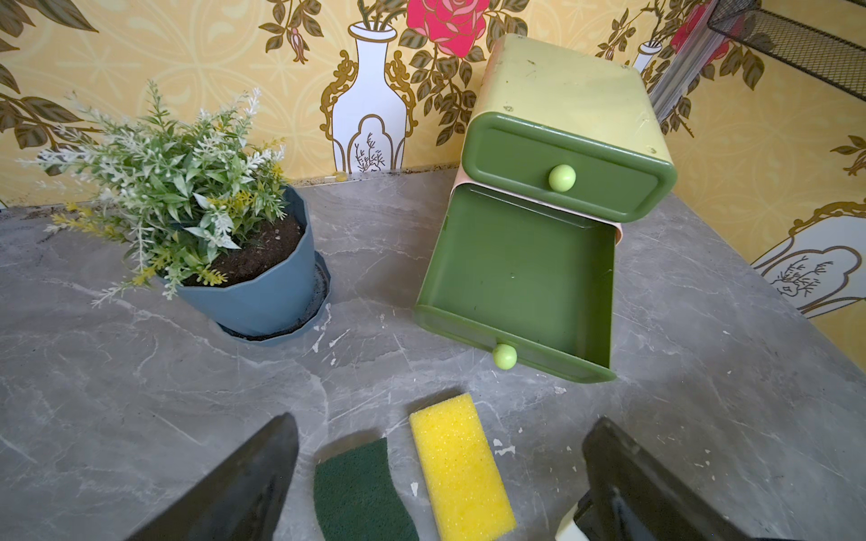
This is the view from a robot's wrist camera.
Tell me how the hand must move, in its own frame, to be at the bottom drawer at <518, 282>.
right by 100mm, then down by 97mm, then forward by 252mm
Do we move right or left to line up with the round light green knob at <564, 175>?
right
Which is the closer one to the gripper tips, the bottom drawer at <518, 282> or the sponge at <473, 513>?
the sponge
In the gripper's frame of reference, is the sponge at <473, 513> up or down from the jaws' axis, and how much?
down by 227mm
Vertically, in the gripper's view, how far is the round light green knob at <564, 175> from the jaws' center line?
up by 28mm
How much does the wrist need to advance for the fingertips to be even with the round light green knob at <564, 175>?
approximately 226mm
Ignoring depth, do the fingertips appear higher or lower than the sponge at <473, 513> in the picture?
higher
